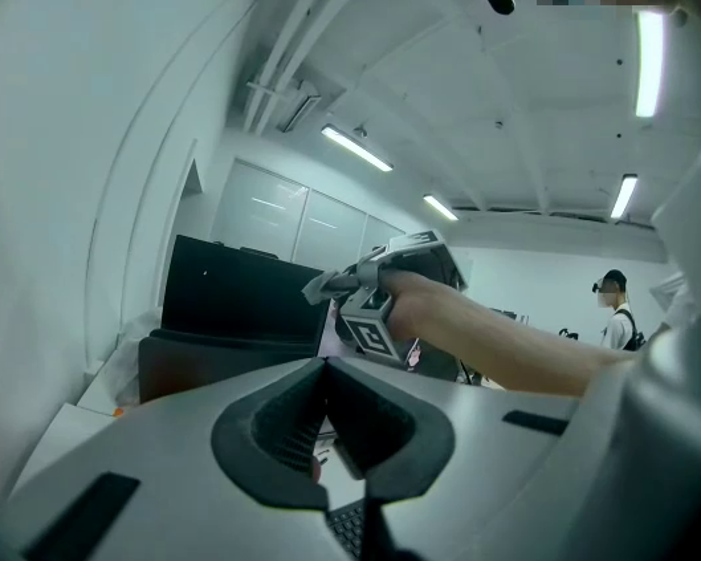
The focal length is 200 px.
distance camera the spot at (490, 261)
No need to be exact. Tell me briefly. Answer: Somewhere near 14 feet.
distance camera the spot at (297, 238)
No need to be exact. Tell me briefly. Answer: Somewhere near 9 feet.
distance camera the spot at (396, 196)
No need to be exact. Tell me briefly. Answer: Somewhere near 13 feet.
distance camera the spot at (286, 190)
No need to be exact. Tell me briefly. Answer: Somewhere near 9 feet.
